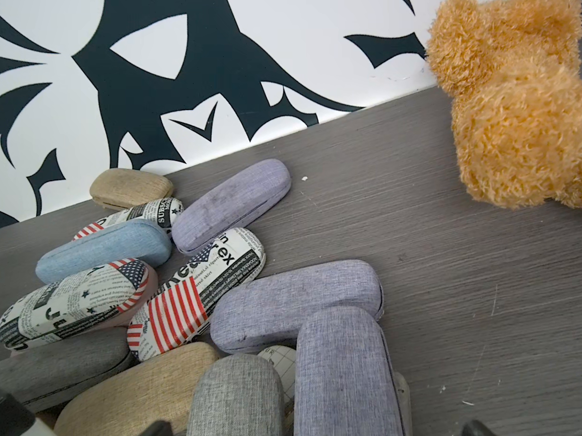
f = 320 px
[request] is the gripper right of the grey case at <233, 434>
Return a boolean.
[reply] true
[request] is the gripper right of the lilac case at <346, 409>
Return a boolean.
[reply] false
[request] How much farther forward along the tool axis is the lilac case at <346, 409> than the fingertips? Give it in mm. Leave out the unit.
[reply] 64
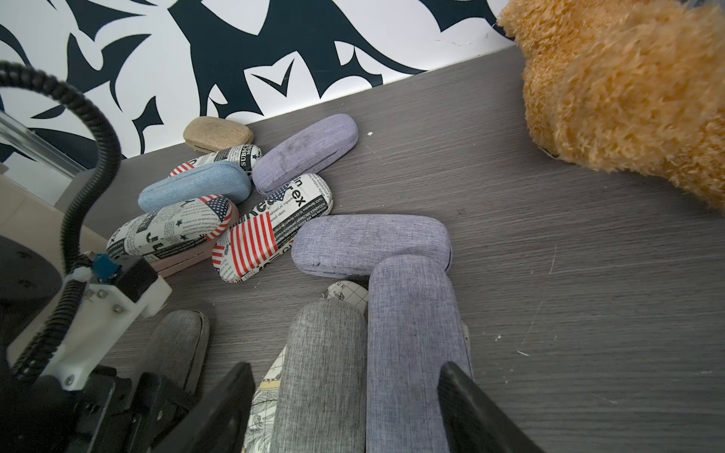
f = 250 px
[request] is the gripper right of the lilac case at <412, 353>
Return a boolean.
[reply] false
[request] How much farther forward along the tool axis is the lilac case at <412, 353> than the fingertips? Give it in mm. Leave out the unit.
[reply] 43
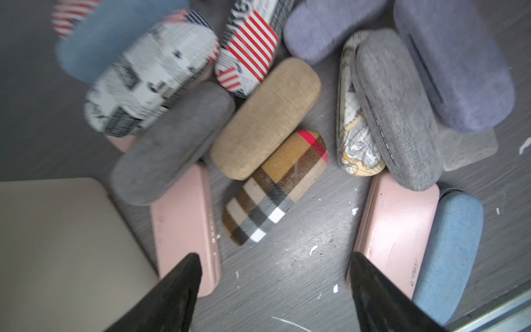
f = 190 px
[request] is the gripper right of the light blue fabric case at <451, 252>
Return a boolean.
[reply] false
[request] How much farther forward along the tool axis is the light blue fabric case at <451, 252> than the fingertips? Give it in mm. Leave out the unit.
[reply] 91
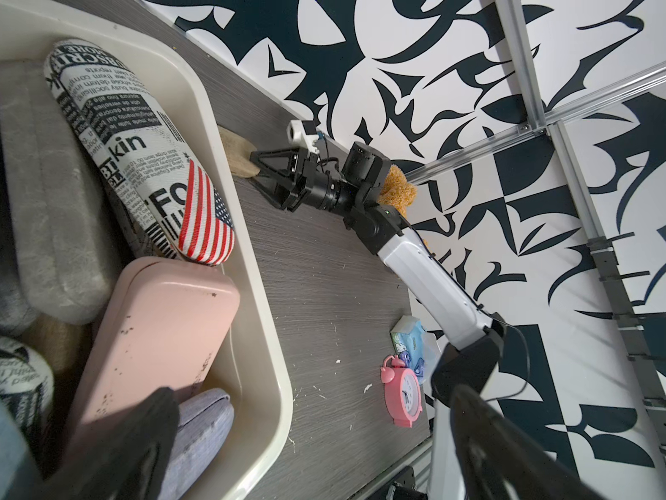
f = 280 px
[request] is the gripper right of the pink hard case at <156, 335>
Return a boolean.
[reply] true
[request] How much farther forward along the tool axis is the grey case at <55, 210> than the fingertips? Give it in mm. Leave out the unit.
[reply] 86
